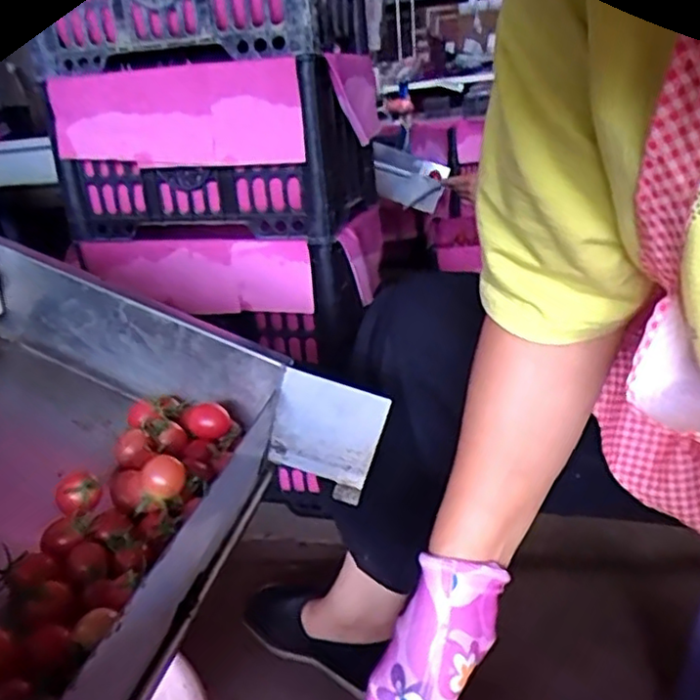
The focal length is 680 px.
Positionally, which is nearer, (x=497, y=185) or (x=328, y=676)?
(x=497, y=185)

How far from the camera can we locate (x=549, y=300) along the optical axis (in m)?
0.388

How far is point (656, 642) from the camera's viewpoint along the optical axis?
2.423 ft

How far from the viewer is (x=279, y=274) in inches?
33.12

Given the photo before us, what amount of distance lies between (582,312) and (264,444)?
239mm

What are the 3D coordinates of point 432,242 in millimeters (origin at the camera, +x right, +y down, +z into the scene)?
(197, -256, 1617)

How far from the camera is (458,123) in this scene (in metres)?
2.199

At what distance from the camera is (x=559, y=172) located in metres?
0.319

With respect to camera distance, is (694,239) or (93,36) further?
(93,36)

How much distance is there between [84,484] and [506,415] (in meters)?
0.245

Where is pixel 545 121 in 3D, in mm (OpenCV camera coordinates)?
(89, -104, 308)

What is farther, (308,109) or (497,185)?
(308,109)

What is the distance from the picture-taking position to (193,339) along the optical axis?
1.633ft

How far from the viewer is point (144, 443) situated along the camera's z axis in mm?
459

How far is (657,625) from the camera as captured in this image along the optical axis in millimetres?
759

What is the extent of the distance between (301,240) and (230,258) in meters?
0.095

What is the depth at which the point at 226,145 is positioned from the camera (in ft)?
2.589

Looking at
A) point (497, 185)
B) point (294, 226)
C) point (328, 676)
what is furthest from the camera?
point (294, 226)

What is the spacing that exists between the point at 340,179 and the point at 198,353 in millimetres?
436

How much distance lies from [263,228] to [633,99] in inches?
24.67

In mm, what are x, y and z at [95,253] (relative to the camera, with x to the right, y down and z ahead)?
(-331, -125, 879)

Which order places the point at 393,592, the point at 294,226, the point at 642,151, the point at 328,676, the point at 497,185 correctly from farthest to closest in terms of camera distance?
the point at 294,226 → the point at 328,676 → the point at 393,592 → the point at 497,185 → the point at 642,151

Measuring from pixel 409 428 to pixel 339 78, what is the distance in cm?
43.1
